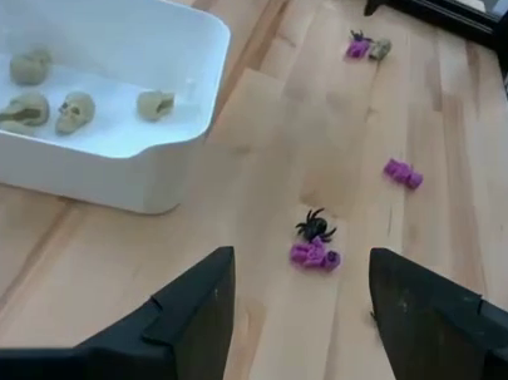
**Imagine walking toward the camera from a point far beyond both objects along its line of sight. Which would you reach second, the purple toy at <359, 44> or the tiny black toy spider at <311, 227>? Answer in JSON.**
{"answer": "the tiny black toy spider"}

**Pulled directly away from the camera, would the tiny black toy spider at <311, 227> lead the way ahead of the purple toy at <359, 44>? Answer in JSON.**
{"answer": "no"}

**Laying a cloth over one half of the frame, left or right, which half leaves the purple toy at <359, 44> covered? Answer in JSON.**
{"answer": "right"}

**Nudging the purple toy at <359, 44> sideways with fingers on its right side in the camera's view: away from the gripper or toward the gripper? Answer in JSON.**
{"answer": "toward the gripper"}

